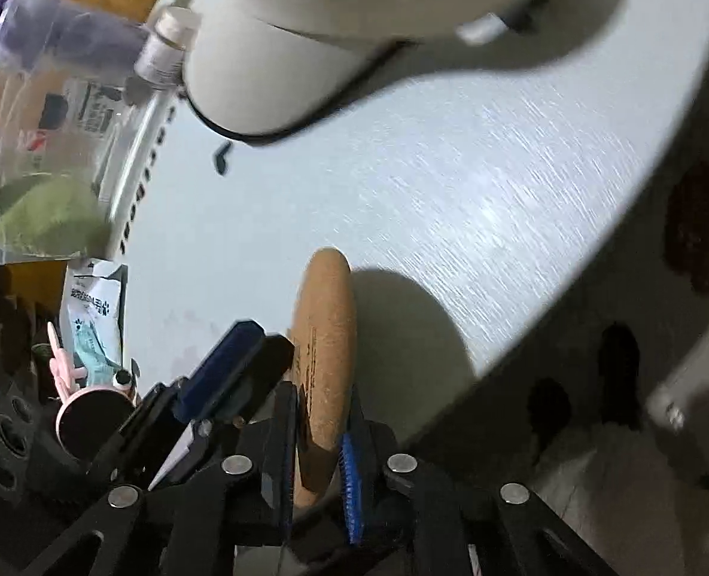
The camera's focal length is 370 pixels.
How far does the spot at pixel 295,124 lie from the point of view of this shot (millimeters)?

197 millimeters.

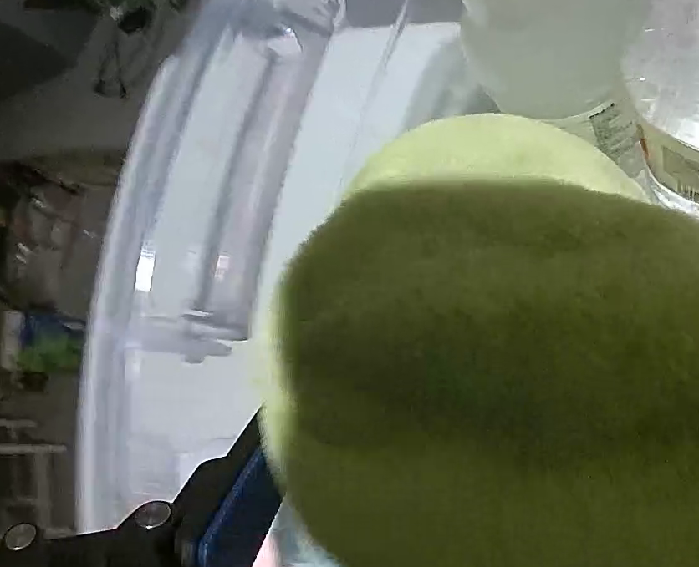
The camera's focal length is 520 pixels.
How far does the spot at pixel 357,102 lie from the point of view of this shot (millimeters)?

354 millimeters.

